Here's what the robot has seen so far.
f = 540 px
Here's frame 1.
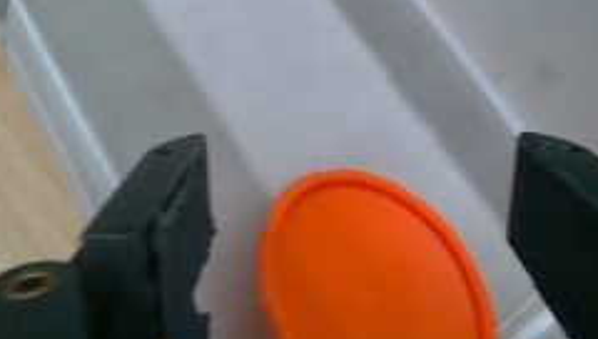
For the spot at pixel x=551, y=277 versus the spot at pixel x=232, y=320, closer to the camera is the spot at pixel x=551, y=277.
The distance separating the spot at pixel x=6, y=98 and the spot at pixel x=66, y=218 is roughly 8.5 cm.
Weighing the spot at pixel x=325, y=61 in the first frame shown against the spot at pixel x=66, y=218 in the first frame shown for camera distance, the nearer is the spot at pixel x=66, y=218 in the first frame shown.
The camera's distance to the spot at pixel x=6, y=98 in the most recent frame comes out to 32.9 cm.
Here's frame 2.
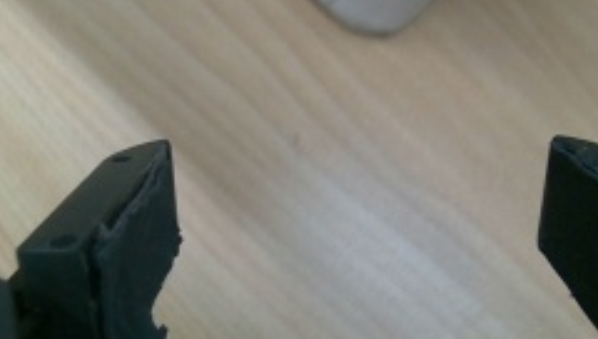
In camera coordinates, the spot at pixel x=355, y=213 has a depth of 18.4 cm.
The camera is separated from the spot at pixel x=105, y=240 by 7.1 cm.
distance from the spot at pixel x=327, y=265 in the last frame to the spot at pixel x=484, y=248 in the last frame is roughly 5.9 cm
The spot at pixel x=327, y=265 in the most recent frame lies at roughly 17.6 cm from the camera.
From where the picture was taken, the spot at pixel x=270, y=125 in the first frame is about 35.2 cm away.
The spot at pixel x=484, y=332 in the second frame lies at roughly 18.3 cm from the camera.
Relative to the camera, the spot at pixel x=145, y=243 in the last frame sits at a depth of 8.5 cm.
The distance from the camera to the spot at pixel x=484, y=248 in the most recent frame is 19.3 cm.
